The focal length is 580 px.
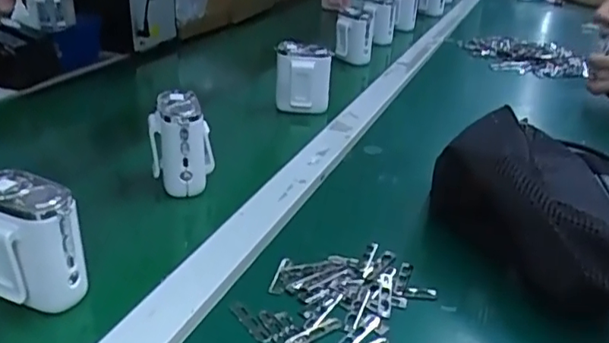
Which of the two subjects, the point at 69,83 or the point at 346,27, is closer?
the point at 69,83

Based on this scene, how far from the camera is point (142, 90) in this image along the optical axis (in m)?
0.96

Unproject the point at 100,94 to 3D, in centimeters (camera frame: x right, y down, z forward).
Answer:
(-32.0, -12.1, 91.6)

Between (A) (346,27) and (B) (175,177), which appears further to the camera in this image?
(A) (346,27)

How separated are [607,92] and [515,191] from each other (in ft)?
1.51

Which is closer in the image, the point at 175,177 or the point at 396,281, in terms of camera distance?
the point at 396,281

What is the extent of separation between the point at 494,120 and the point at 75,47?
623 millimetres

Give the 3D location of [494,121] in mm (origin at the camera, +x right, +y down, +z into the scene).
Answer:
(169, -44, 518)

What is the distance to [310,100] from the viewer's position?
76.2 centimetres

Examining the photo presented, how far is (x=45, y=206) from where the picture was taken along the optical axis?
1.221ft

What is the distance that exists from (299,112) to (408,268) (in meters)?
0.36

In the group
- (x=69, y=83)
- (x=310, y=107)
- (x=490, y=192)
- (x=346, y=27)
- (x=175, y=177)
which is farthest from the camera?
(x=346, y=27)

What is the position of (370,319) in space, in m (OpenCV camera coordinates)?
(0.045, 0.102, 0.399)

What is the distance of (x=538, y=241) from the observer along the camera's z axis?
0.40 m

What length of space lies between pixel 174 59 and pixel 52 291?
2.401 feet

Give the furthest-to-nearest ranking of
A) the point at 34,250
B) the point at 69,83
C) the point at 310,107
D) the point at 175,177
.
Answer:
the point at 69,83 > the point at 310,107 > the point at 175,177 > the point at 34,250

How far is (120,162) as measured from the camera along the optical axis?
945 millimetres

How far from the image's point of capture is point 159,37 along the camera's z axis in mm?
1012

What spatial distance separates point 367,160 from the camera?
626 millimetres

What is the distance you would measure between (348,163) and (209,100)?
740mm

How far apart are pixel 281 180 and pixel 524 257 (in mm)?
238

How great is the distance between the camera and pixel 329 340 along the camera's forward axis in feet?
1.25

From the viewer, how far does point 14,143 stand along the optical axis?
83.2 centimetres
